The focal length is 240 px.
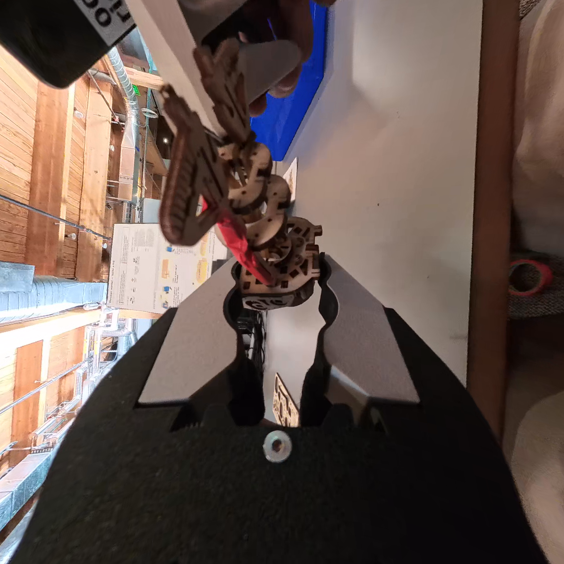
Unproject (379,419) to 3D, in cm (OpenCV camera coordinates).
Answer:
(2.5, 3.5, 6.0)

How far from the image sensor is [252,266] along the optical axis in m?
0.098

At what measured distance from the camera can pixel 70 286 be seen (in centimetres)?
305.6

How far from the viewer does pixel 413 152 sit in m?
0.194

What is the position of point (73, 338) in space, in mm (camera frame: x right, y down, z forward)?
(-3979, 1087, 4524)

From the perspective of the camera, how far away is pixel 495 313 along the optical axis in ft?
0.445

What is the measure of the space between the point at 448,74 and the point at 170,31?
19.1cm

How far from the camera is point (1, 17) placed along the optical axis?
120 mm

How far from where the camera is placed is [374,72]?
0.254 m

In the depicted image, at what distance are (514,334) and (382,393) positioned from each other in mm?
126

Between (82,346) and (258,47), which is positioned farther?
(82,346)

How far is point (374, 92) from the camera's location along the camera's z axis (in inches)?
9.88

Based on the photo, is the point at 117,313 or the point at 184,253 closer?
the point at 184,253

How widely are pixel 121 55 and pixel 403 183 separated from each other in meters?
7.002

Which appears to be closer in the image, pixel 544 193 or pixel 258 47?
pixel 258 47

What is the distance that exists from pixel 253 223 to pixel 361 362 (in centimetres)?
6.8

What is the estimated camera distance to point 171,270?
73.4cm

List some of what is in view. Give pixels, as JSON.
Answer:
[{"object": "red band", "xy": [241, 244]}]
